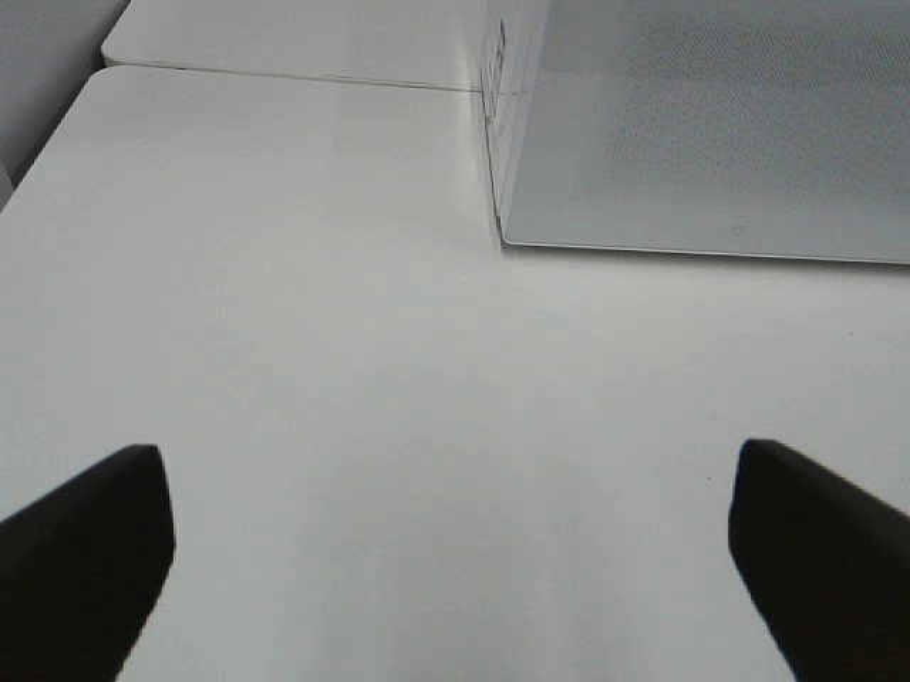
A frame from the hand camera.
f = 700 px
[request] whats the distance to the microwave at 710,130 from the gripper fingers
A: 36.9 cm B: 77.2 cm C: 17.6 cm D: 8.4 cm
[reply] A
